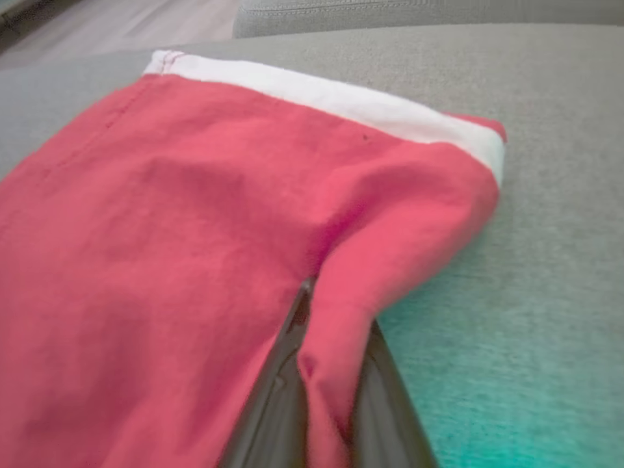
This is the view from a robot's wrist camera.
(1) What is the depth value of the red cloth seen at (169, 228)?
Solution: ~0.103m.
